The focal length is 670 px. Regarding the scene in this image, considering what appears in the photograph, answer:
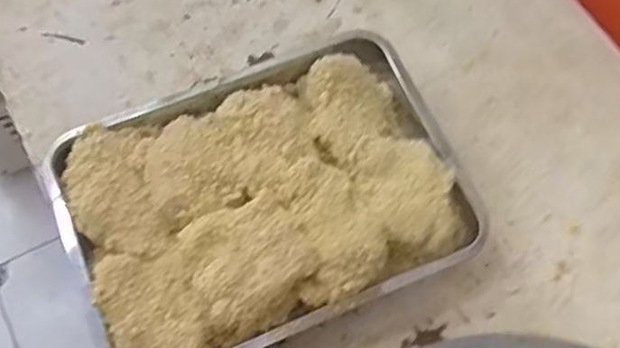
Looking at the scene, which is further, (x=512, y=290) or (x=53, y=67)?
(x=53, y=67)

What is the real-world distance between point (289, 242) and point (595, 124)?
15.28 inches

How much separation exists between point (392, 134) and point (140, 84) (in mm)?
296

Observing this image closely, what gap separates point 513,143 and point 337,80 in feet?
0.697

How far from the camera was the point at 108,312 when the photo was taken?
627mm

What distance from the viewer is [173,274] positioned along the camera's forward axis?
2.098 ft

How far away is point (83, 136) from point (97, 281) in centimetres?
15.4

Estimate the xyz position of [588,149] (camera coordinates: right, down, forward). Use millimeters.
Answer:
(315, -28, 744)

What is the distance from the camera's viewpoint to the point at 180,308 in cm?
62.7

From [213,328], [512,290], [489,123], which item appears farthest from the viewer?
[489,123]

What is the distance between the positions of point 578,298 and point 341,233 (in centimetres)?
25.9

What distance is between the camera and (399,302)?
26.84 inches

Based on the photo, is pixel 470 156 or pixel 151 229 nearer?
pixel 151 229

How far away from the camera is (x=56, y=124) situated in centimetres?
75.9

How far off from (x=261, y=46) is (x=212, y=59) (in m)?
0.060

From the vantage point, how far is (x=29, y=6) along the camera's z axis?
82.8cm

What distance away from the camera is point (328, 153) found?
70.4 centimetres

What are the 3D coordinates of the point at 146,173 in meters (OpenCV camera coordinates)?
(-0.162, 0.000, 0.683)

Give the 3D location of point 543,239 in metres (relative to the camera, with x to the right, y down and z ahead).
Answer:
(0.248, 0.069, 0.701)

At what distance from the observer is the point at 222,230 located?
64.9cm

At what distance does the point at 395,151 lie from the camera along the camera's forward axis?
685mm

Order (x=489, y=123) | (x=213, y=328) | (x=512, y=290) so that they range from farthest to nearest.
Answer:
(x=489, y=123)
(x=512, y=290)
(x=213, y=328)

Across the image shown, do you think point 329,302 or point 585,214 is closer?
point 329,302
